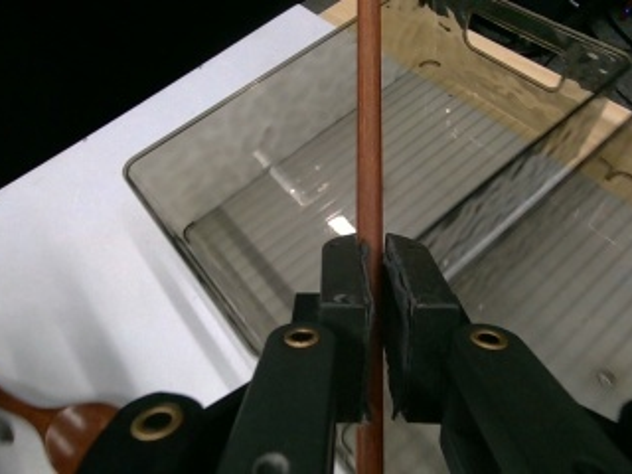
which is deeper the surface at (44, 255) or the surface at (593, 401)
The surface at (44, 255)
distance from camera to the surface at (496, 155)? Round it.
30cm
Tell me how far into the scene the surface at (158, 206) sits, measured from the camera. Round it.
29cm
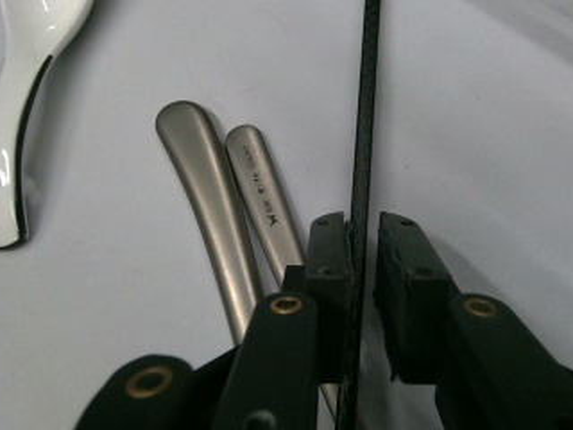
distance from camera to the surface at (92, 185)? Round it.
14cm
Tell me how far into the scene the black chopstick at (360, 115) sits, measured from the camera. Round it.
13cm
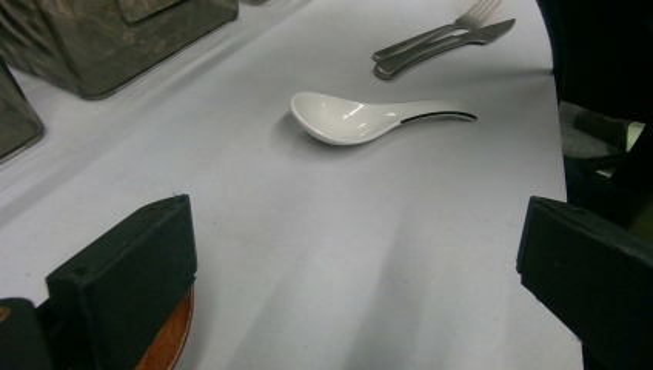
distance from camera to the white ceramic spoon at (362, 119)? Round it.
19cm
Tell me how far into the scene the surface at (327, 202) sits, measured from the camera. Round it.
17cm
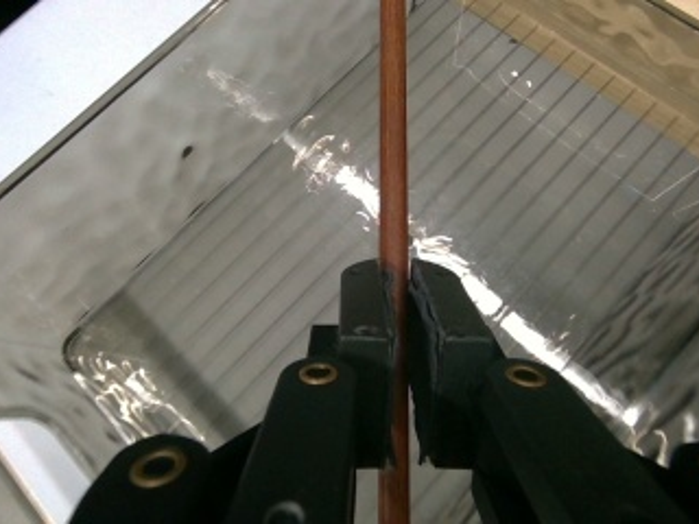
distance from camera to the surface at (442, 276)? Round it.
10cm
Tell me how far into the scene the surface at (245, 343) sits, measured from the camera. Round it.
19cm
